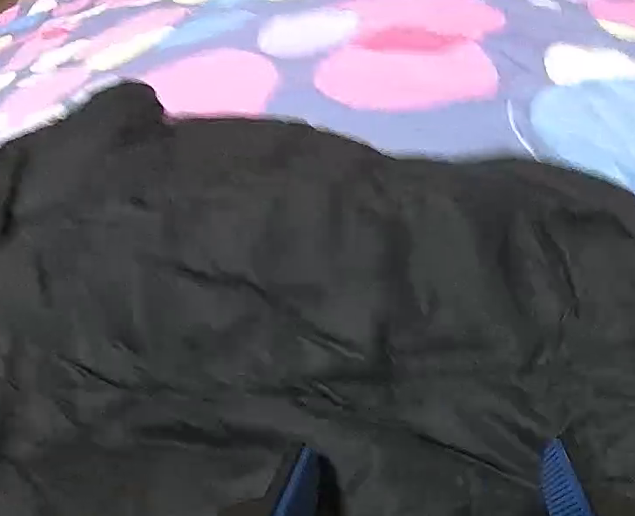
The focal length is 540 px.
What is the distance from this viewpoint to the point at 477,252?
5.74 inches

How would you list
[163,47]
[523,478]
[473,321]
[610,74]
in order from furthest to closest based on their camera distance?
[163,47] → [610,74] → [473,321] → [523,478]

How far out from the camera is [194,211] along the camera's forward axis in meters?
0.19

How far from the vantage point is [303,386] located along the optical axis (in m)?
0.14

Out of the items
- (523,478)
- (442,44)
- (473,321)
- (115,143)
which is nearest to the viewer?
(523,478)

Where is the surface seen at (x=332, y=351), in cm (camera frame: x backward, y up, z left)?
(-13.9, -2.4, -0.4)

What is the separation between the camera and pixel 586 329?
0.414ft

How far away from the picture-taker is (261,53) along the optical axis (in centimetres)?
38.6

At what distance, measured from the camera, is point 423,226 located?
0.516 feet

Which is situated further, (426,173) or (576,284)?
(426,173)

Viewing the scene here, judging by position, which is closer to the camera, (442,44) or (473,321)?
(473,321)

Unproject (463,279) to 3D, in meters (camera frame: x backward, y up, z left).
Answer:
(-0.141, -0.006, -0.040)

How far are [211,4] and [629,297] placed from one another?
0.57 metres

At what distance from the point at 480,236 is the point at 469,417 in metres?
0.06

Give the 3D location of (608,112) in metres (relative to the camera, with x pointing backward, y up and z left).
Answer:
(-0.255, 0.085, -0.155)

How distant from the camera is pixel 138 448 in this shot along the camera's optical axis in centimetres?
13.8

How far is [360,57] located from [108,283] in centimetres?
24.6

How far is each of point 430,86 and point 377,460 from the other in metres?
0.24

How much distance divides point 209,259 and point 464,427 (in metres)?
0.10

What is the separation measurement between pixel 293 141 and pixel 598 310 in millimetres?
143

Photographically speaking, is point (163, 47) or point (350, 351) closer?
point (350, 351)

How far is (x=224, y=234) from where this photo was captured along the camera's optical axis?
0.571 feet

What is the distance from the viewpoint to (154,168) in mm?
231
